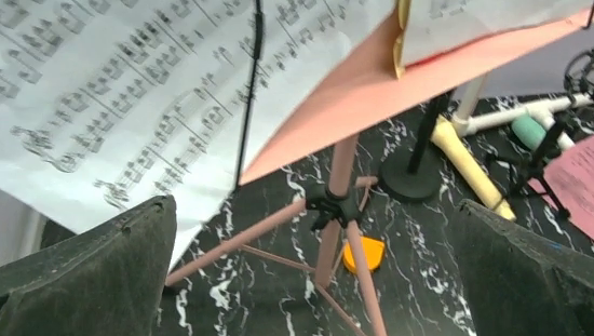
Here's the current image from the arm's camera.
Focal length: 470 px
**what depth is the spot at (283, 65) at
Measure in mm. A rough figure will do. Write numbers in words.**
Two hundred thirty-nine millimetres

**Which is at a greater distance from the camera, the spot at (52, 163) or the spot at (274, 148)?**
The spot at (274, 148)

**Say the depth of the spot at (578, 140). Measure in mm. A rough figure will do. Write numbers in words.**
Eight hundred eighty-eight millimetres

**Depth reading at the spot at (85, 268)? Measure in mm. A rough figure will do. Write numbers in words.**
Ninety-six millimetres

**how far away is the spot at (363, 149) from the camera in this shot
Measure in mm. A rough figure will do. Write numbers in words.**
Eight hundred forty-eight millimetres

